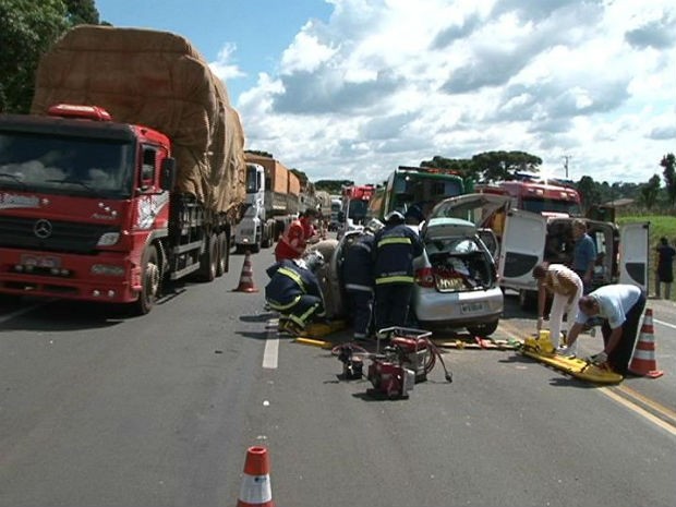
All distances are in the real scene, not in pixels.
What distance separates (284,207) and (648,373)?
101 feet

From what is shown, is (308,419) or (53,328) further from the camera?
(53,328)

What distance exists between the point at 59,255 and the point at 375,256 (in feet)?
14.0

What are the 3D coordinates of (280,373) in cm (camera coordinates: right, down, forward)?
(-61, 128, 866)

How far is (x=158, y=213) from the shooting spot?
41.3ft

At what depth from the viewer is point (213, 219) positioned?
57.0 feet

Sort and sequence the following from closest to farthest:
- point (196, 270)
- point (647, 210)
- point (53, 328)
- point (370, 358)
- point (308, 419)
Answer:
point (308, 419), point (370, 358), point (53, 328), point (196, 270), point (647, 210)

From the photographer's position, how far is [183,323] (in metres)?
11.9

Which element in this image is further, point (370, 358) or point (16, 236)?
point (16, 236)

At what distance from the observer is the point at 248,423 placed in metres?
6.57

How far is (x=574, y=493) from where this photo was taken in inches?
206

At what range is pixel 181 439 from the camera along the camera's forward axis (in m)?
6.05

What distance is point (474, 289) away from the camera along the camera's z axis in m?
11.1

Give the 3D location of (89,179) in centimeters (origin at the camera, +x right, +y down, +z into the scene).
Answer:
(-339, -101, 1111)

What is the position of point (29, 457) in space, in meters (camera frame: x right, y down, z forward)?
(-2.09, 1.38, 5.51)

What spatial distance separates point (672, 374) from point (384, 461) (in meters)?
5.56

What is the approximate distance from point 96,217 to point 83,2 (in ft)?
69.9

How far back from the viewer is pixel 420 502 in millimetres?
4949

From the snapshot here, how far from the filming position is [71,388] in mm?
7477

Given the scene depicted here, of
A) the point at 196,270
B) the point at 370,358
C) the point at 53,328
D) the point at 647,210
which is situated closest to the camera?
the point at 370,358

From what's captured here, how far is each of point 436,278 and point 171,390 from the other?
463 centimetres

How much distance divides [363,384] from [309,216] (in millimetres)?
6615
